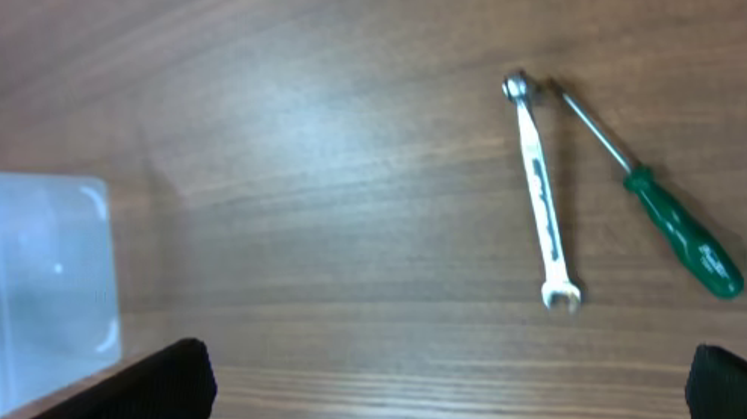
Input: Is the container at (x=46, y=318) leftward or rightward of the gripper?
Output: left
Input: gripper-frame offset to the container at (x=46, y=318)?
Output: left 302 mm / down 169 mm / forward 214 mm
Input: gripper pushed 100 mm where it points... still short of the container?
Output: yes
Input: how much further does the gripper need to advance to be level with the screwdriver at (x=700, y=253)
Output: 119 mm
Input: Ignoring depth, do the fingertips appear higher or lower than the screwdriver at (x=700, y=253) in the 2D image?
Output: lower
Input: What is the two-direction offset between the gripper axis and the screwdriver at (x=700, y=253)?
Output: right 114 mm / down 49 mm
